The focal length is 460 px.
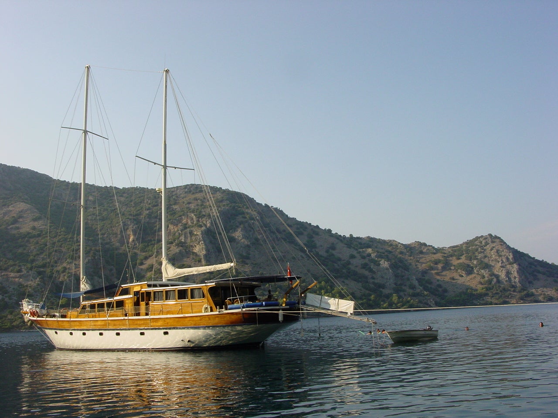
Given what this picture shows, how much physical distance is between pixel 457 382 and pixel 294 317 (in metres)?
14.1

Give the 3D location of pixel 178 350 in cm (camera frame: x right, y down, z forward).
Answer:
(-664, 938, 3025)

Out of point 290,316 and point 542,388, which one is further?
point 290,316

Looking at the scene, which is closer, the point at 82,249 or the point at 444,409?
the point at 444,409

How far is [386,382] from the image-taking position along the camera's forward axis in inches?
683

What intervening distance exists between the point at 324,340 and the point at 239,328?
12.3 m

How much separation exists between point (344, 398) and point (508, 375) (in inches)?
288

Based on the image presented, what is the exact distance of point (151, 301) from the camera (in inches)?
1256

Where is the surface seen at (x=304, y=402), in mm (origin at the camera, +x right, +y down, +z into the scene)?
(801, 6192, 14617)

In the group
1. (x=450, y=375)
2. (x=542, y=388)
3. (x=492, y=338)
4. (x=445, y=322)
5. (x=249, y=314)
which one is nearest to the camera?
(x=542, y=388)

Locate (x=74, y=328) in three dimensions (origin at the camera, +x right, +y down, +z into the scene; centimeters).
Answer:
(-1576, 925, 3522)

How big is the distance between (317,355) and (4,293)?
216 feet

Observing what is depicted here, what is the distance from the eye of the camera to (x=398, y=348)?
2942 centimetres

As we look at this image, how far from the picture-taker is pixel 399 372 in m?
19.6

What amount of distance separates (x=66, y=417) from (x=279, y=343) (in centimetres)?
2342

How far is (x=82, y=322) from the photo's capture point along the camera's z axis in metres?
34.6

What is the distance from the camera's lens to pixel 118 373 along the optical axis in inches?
891

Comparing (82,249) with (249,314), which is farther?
(82,249)

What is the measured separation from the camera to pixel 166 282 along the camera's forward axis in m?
32.8

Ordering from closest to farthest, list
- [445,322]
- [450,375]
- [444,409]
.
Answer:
[444,409] → [450,375] → [445,322]

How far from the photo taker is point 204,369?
71.7 feet

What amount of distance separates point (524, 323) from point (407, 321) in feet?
57.6

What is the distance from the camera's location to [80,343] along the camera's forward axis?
35.2 meters
